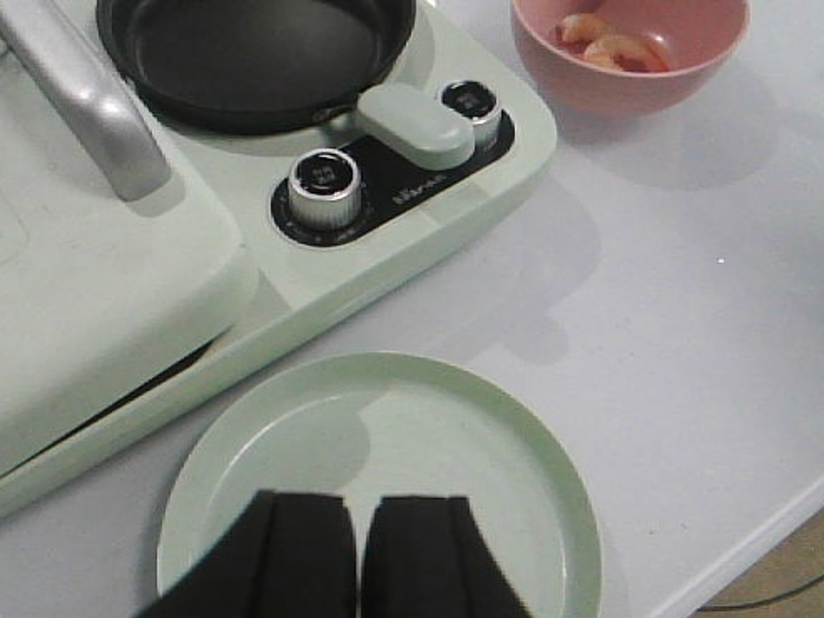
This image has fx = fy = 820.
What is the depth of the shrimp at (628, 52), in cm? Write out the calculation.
Real size ≈ 4.4 cm
Opposite edges: (584, 52), (654, 52)
Apparent size = 654 - 584 = 70 px
Depth = focal length × real size / apparent size = 820 × 4.4 / 70 = 51.5 cm
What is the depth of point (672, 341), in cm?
42.1
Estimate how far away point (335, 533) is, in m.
0.105
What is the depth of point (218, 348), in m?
0.347
